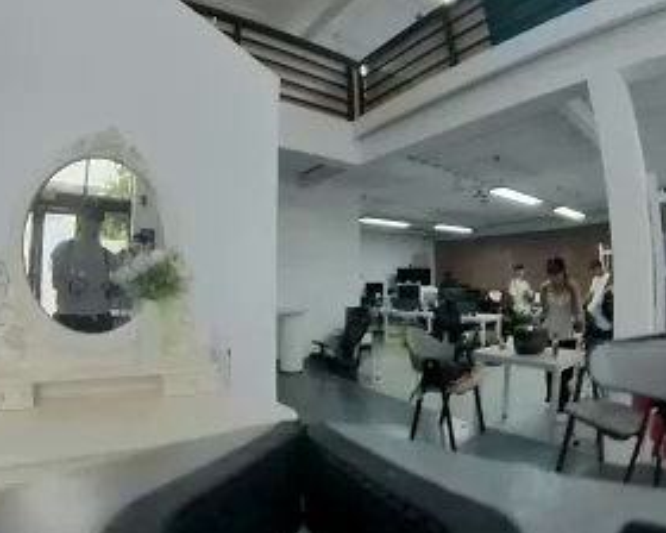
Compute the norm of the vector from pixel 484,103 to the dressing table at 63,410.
I get 3.14 metres.
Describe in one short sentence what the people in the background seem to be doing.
A few people are standing near a table in an open office area.
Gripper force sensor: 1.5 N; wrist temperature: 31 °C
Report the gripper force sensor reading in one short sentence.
The gripper force sensor reads 1.5 N.
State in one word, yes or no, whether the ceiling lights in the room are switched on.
Yes
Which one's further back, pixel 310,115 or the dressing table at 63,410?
Pixel 310,115.
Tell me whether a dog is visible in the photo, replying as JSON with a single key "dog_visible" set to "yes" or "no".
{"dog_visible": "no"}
